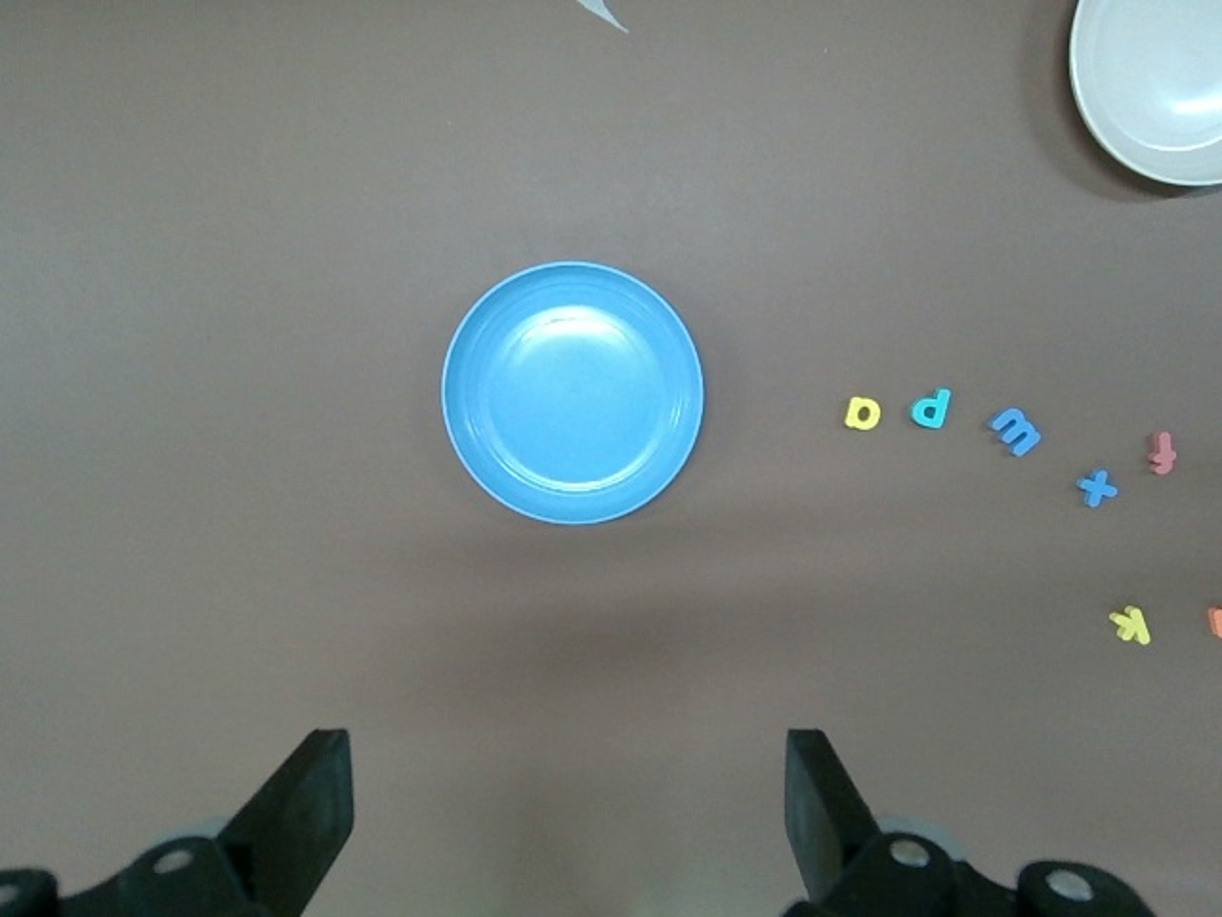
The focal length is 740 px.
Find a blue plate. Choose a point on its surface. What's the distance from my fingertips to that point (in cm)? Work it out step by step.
Where the fingertips would meet: pixel (570, 746), depth ≈ 16.4 cm
Blue plate: pixel (569, 381), depth ≈ 57.1 cm
Forward = object depth − fingertip depth = 57.1 − 16.4 = 40.7 cm
Right of the fingertips ≈ -2.6 cm
Down from the fingertips ≈ -12.8 cm
Straight-line distance = √(forward² + right² + down²) = √(40.7² + (-2.6)² + (-12.8)²) = 42.7 cm
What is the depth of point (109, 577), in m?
0.61
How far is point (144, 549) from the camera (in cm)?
60.3
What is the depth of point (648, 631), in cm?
60.8
